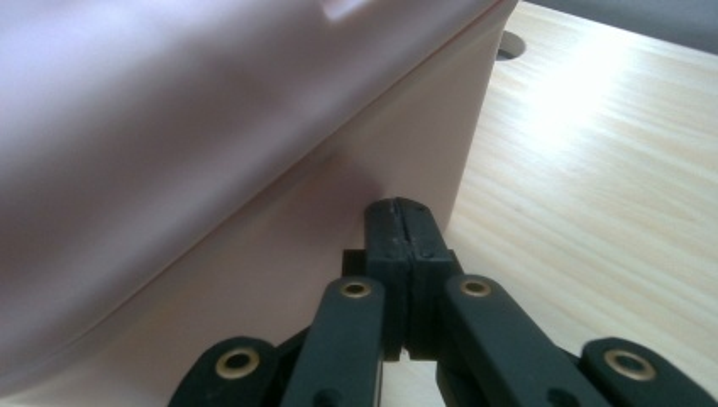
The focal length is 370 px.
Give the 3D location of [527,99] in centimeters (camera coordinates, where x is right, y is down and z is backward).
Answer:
(12.2, -7.5, -26.5)

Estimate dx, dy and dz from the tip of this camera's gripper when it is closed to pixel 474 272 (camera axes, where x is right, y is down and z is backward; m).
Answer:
(0.051, 0.029, -0.075)

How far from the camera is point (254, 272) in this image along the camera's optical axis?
0.09 metres

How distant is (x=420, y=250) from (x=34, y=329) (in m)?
0.07

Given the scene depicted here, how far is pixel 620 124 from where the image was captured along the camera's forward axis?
24.5 cm

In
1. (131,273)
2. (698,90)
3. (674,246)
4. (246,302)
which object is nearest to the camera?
(131,273)

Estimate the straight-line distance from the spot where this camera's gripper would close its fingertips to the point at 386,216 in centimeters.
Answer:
1.4

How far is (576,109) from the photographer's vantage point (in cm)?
25.6

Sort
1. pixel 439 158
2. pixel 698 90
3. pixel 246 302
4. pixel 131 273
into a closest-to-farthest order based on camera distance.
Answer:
pixel 131 273, pixel 246 302, pixel 439 158, pixel 698 90

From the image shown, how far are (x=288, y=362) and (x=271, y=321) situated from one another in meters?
0.04

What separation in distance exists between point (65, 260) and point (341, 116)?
0.178 ft

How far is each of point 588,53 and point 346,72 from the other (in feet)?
1.00

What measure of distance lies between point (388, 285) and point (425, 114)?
4.6 centimetres

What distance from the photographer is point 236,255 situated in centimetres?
7.8

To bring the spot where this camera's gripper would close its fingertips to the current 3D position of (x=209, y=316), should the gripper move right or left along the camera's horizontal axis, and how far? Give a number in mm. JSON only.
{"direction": "left", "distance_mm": 42}

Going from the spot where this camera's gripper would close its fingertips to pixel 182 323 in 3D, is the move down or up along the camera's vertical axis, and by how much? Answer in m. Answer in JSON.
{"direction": "down", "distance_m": 0.019}

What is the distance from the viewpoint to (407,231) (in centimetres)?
9.2

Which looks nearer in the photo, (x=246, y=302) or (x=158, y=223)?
(x=158, y=223)

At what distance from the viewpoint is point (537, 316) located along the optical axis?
0.17 meters

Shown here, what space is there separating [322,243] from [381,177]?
2.4 cm

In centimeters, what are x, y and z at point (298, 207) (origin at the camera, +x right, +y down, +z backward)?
(-1.3, 0.1, -8.4)

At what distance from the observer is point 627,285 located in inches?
7.07

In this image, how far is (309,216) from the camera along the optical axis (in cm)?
8.8

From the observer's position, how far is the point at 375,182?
0.328 feet

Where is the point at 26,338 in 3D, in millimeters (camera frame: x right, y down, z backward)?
(-50, 21, -56)

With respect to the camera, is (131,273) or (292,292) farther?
(292,292)

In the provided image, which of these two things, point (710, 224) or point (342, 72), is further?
point (710, 224)
